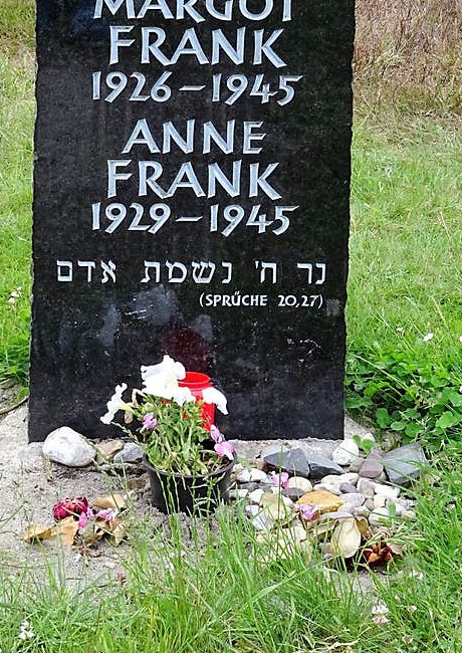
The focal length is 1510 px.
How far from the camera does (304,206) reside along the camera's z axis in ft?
15.6

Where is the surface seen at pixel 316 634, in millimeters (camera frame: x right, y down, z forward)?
(222, 795, 3881)

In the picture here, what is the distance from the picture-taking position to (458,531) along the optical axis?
13.6ft

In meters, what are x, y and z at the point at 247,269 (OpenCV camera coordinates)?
(0.05, -0.18, 4.81)

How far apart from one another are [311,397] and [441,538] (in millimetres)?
892

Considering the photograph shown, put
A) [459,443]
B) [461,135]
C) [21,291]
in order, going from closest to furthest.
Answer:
1. [459,443]
2. [21,291]
3. [461,135]

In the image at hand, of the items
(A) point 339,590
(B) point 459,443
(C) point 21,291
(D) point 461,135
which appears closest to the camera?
(A) point 339,590

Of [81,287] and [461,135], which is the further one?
[461,135]

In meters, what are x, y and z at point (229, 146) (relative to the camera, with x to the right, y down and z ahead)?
(0.00, -0.56, 4.70)

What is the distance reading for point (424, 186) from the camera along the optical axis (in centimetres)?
711

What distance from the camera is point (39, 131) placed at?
4650 mm

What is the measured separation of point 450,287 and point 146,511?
6.60 feet

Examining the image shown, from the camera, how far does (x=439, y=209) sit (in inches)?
270

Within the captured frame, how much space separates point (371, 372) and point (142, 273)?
38.0 inches

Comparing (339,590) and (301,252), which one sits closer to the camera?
(339,590)

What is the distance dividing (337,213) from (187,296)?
55 cm

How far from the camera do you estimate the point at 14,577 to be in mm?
4093

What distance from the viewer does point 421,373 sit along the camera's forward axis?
200 inches

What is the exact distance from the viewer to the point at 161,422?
175 inches

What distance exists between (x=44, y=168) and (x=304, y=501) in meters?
1.30

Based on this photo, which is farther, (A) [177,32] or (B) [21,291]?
(B) [21,291]

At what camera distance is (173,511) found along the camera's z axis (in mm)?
4341

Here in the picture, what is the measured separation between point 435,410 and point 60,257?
1.33m
